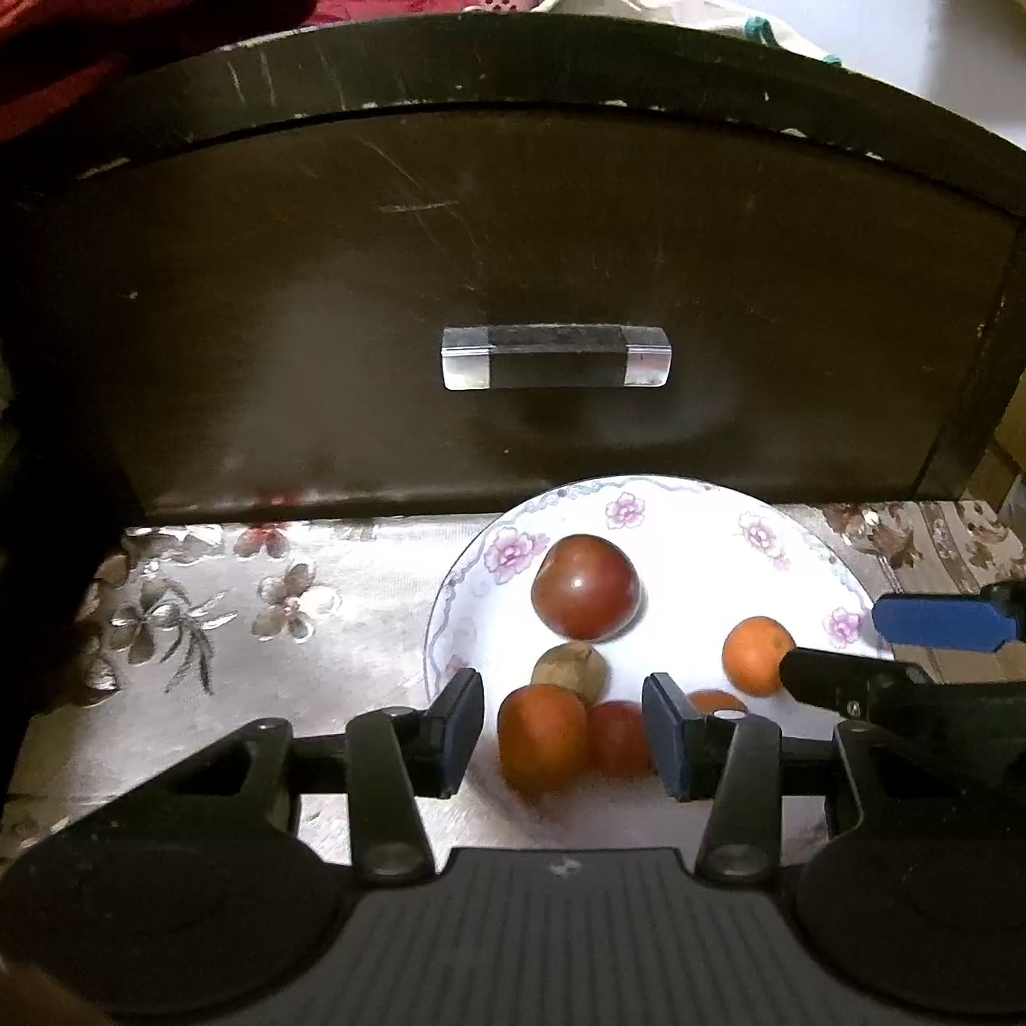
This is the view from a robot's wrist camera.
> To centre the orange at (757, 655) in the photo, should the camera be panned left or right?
Right.
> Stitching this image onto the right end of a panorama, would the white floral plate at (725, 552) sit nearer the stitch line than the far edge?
No.
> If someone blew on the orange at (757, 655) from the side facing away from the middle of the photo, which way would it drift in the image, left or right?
Left.
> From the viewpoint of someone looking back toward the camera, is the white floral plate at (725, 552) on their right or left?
Left.
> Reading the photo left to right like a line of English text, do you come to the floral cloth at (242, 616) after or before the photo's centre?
Before.
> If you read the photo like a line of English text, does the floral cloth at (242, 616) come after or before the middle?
Before.
